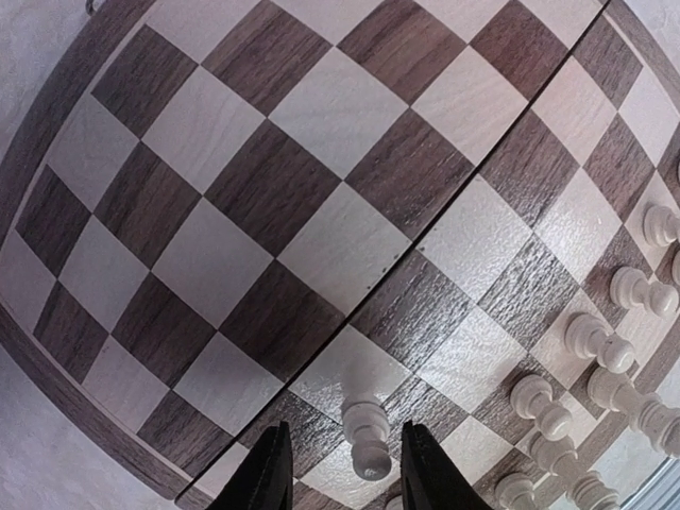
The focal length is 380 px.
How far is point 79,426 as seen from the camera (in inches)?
4.72

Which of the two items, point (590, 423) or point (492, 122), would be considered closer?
point (492, 122)

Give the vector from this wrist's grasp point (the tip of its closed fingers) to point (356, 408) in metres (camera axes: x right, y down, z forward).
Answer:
(0.004, 0.000, 0.024)

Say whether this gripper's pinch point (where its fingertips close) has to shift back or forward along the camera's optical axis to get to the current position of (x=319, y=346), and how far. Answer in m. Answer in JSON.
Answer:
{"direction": "forward", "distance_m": 0.022}

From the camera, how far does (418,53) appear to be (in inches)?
4.07

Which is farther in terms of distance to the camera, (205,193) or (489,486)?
(489,486)

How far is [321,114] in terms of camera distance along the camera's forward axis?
0.106 m

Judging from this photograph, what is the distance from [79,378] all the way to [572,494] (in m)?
0.188

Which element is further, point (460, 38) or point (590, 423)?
point (590, 423)

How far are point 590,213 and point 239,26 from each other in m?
0.134

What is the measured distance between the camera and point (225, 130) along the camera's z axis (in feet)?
0.348

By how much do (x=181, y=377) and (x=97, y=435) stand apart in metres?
0.056

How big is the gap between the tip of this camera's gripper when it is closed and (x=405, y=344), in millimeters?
37

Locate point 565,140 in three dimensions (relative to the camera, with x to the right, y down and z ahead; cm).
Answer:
(7.7, -3.9, 10.8)

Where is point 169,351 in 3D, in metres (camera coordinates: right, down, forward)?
(-0.058, 0.032, 0.116)

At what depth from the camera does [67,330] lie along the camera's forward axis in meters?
0.114

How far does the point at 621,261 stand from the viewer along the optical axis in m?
0.116

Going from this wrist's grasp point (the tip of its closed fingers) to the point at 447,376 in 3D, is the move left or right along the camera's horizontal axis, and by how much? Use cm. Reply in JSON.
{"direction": "right", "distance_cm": 3.5}

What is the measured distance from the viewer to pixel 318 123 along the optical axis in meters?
0.106

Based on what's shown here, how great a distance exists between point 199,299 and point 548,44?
5.79 inches

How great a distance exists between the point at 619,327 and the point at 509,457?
0.069m

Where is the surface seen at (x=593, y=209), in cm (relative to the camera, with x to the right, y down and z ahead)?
(9.0, -1.6, 11.2)

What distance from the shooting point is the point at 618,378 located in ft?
0.364

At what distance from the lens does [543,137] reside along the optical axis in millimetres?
108

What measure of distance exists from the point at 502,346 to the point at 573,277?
0.118ft
